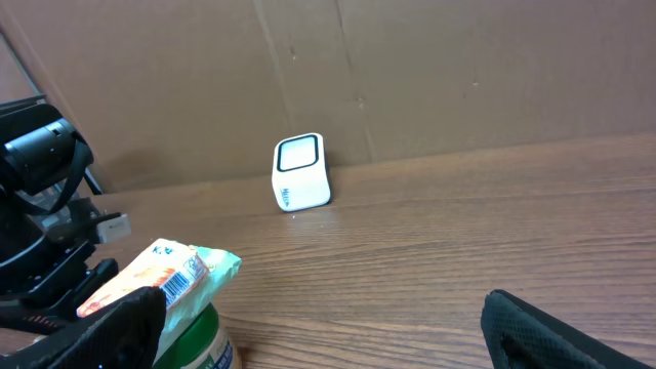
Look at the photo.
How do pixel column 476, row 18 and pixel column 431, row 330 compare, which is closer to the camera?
pixel column 431, row 330
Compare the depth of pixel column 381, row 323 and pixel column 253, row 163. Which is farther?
pixel column 253, row 163
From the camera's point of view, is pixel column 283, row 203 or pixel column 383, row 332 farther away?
pixel column 283, row 203
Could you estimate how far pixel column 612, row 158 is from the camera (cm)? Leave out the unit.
45.6
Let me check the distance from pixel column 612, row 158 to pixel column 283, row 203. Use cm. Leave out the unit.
48.0
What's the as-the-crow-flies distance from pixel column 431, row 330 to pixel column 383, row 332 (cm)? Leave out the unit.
4.1
